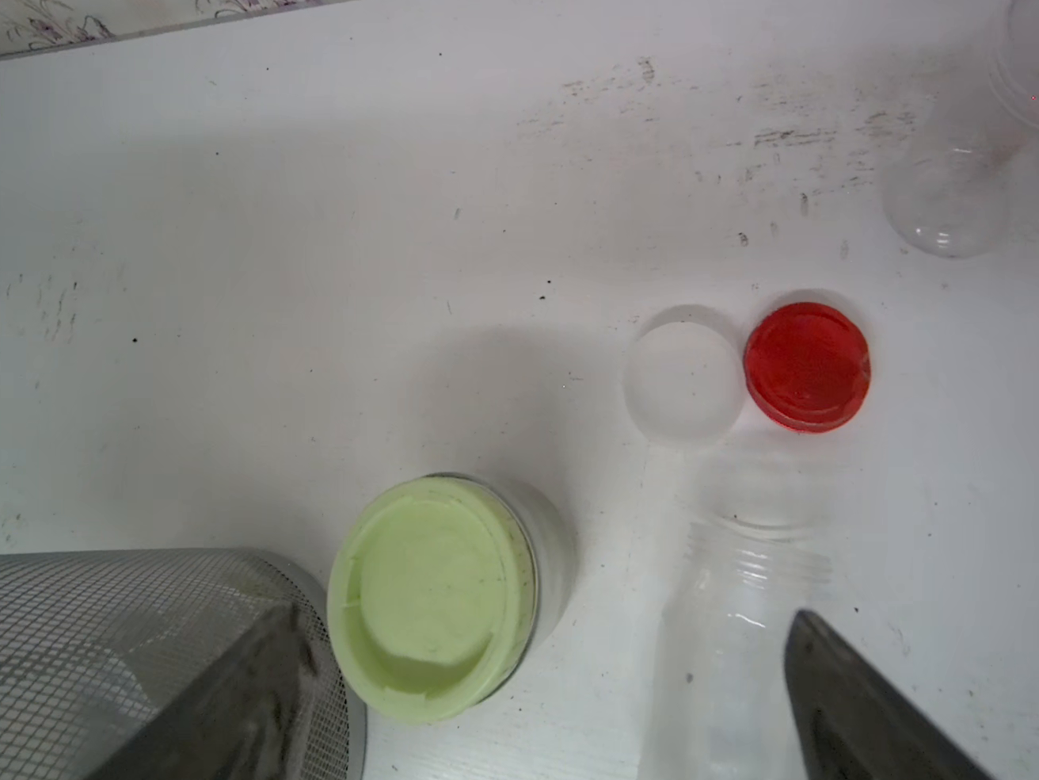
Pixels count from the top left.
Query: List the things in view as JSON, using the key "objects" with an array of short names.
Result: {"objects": ["metal mesh container", "jar with pale green lid", "red cap", "white cap", "clear plastic containers", "gripper fingers"]}
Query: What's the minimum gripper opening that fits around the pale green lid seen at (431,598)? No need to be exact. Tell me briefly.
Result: Approximately 0.08 m.
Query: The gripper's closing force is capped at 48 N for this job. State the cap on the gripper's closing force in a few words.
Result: 48 N
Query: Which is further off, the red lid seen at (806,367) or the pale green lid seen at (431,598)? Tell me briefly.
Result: The red lid sits farther back.
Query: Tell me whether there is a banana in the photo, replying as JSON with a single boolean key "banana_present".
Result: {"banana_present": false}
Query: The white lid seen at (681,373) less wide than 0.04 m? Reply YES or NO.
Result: NO
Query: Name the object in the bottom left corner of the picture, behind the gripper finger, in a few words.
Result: a metal mesh container
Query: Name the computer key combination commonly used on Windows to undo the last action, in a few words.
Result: Ctrl+Z
